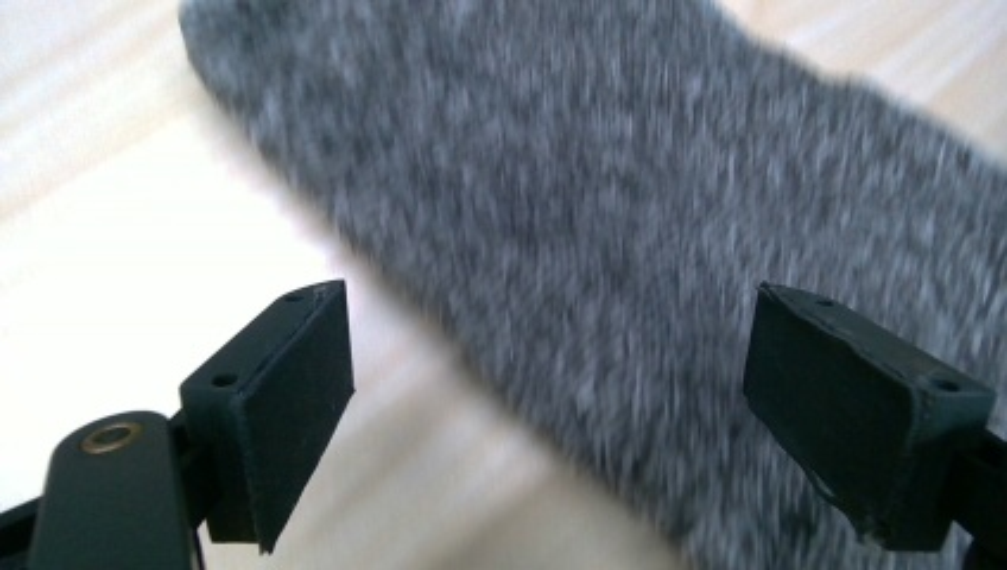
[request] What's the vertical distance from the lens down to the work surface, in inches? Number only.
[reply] 5.0
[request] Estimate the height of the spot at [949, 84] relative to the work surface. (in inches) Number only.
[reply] 0.0
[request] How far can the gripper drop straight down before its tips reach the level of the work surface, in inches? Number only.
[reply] 0.7
